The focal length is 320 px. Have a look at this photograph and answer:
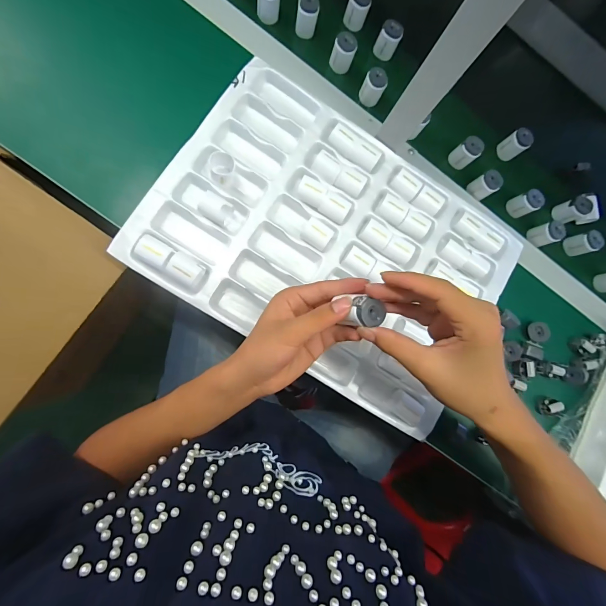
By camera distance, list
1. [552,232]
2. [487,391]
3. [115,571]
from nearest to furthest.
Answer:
[115,571]
[487,391]
[552,232]

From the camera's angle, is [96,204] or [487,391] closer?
[487,391]

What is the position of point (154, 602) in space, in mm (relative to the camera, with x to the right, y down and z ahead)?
(-82, 165, 178)

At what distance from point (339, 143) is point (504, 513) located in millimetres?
550

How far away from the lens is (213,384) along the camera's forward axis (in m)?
0.323

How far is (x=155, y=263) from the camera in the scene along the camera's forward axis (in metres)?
0.374

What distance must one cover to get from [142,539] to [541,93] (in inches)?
46.03

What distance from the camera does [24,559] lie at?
20.9 cm

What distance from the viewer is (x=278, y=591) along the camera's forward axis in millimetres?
202

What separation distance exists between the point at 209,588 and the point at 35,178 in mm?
455

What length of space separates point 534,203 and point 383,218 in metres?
0.231

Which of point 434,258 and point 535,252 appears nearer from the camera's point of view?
point 434,258

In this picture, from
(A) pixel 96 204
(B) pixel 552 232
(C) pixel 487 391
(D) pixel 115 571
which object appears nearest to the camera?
(D) pixel 115 571

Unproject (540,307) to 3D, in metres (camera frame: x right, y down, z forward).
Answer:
(0.352, 0.007, 0.477)

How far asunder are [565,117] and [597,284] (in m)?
0.530

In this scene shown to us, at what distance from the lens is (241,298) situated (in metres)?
0.404

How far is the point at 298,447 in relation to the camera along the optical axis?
0.413 meters

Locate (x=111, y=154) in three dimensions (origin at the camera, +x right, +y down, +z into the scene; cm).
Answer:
(-25.0, -19.4, 42.0)

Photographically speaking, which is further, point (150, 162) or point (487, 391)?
point (150, 162)

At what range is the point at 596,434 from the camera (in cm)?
44.3

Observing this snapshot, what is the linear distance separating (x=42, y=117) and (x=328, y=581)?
0.572 meters

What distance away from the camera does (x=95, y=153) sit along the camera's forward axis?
41.5 centimetres

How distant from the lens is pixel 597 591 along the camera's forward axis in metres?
0.279
